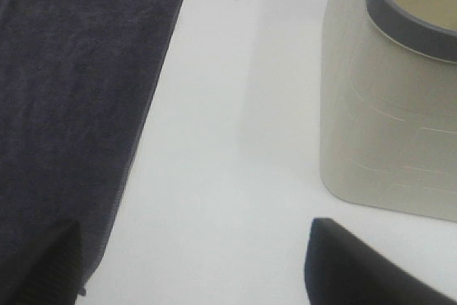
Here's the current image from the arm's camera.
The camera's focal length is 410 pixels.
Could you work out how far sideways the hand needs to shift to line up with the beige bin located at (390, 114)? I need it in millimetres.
Around 146 mm to the right.
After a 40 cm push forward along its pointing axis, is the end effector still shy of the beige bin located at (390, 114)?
No.
